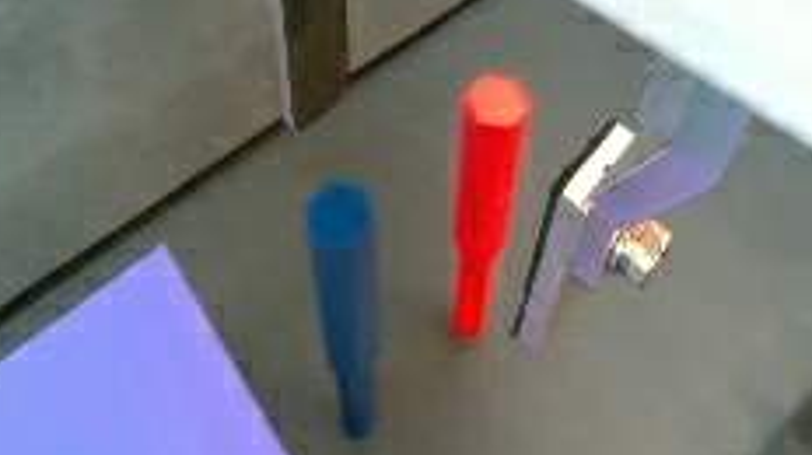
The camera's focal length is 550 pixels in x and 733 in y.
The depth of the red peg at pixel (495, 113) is 18.6cm.
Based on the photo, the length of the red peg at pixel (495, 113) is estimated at 9.8cm.
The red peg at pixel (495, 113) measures 2.1cm across.
